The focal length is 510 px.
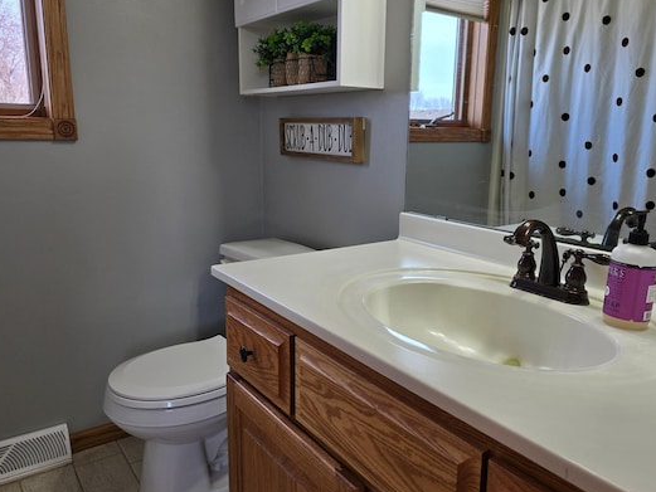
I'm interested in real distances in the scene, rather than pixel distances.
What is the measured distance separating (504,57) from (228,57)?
1186mm

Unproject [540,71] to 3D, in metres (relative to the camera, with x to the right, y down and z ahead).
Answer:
(0.50, -0.41, 1.18)

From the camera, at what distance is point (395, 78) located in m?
1.51

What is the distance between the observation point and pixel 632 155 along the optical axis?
39.4 inches

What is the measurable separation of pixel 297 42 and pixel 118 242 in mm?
986

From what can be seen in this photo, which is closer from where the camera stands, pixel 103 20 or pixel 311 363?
pixel 311 363

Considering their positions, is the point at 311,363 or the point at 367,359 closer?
the point at 367,359

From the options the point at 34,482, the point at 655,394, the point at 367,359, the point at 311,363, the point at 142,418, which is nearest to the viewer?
the point at 655,394

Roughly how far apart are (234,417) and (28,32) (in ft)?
4.78

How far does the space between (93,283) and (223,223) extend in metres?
0.54

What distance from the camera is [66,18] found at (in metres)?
1.71

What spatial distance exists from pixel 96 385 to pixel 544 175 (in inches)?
69.4

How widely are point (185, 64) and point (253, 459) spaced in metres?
1.46

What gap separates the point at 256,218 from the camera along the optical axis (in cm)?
227

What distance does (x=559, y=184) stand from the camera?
1.15 meters

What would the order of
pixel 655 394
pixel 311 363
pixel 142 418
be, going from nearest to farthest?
pixel 655 394, pixel 311 363, pixel 142 418

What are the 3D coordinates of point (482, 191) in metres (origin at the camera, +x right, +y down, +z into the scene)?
(0.41, -0.14, 1.34)

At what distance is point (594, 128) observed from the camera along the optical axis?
1.06m

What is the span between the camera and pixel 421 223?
4.78 ft

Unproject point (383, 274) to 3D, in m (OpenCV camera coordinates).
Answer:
(0.13, 0.07, 1.16)

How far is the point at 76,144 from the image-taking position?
181 centimetres

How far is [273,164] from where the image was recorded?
2.16 m
